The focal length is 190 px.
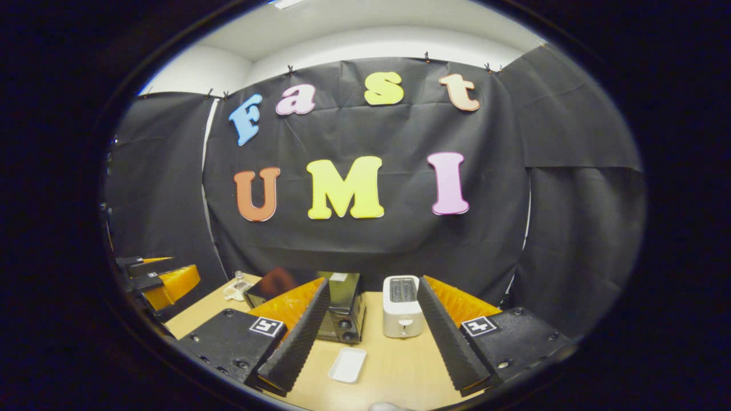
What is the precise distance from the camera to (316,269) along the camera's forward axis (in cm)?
85.9

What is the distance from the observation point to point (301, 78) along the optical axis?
2.587 feet

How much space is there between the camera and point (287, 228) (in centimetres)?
87.2

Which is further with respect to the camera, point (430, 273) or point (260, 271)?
point (260, 271)

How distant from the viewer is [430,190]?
0.761 m

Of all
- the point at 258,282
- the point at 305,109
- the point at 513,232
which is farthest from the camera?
the point at 305,109

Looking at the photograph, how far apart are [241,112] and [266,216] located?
0.784 m

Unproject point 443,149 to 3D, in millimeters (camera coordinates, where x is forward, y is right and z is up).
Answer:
(737, 342, 309)

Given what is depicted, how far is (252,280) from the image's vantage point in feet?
2.681

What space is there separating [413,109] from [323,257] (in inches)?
36.46

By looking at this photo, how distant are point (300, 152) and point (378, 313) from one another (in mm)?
881

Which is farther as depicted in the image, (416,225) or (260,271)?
(260,271)

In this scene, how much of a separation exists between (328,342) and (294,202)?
0.719m

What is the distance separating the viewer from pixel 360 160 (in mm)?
808

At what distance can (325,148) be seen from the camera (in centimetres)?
82.0

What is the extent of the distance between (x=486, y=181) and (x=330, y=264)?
864 millimetres

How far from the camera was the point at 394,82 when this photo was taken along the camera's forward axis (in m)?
0.739

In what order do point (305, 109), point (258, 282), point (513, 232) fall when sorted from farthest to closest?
point (305, 109) > point (513, 232) > point (258, 282)

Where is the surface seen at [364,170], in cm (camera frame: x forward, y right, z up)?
(80.9, -1.3, 19.8)

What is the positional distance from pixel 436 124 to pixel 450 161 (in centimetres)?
21.8

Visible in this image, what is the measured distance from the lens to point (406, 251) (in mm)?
790

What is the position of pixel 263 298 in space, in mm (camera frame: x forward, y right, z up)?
(413, -305, -296)

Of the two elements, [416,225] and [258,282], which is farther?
[416,225]
